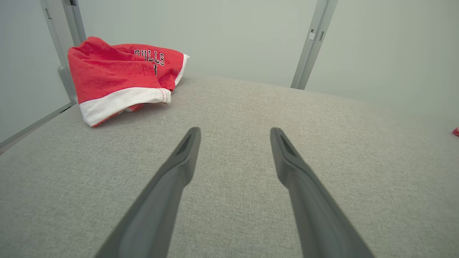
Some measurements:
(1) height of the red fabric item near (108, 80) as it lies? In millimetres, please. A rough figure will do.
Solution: 82
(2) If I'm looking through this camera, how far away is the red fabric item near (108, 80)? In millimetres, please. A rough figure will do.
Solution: 267
